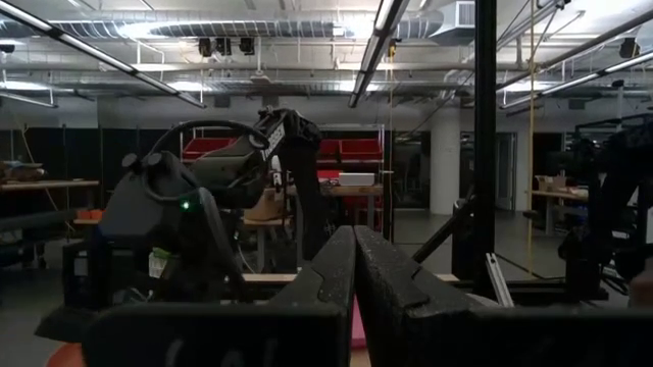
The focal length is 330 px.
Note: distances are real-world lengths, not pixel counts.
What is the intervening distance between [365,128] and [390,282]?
16.090ft

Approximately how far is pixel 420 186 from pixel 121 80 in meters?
4.360

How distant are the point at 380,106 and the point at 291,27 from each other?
75.55 inches

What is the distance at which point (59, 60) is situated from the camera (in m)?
3.939

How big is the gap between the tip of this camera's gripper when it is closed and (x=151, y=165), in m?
0.224

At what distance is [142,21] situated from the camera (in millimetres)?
3269

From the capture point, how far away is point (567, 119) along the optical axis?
4.694m

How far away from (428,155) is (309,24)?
2.521m

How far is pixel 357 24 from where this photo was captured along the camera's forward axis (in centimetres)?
341.8

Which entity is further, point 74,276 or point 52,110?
point 52,110

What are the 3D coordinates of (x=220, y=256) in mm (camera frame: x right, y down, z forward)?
(-99, 64, 302)

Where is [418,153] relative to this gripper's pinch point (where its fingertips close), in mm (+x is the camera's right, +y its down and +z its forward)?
(1316, -503, 4760)

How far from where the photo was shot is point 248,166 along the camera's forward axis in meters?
0.356

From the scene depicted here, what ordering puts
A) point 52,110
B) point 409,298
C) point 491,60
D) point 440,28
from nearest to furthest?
point 409,298, point 491,60, point 440,28, point 52,110

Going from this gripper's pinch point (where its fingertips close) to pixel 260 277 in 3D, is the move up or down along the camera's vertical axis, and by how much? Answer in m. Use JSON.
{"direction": "down", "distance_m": 0.213}

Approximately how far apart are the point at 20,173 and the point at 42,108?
6.958 ft

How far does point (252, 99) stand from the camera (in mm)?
4794

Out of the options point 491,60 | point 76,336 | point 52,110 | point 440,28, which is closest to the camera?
point 76,336

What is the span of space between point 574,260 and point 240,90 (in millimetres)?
4624

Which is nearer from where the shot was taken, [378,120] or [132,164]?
[132,164]

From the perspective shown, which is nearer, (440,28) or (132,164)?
(132,164)

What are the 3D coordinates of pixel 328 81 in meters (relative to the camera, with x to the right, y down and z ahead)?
(-0.011, -1.463, 4.590)

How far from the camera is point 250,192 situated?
33.7 centimetres

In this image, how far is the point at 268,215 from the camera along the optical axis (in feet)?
8.054

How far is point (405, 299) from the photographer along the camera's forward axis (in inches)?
2.44

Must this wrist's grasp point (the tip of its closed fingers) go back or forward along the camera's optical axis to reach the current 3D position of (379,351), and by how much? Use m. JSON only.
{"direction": "back", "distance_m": 0.031}

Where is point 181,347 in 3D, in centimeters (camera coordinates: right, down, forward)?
(-1.6, 1.7, 3.5)
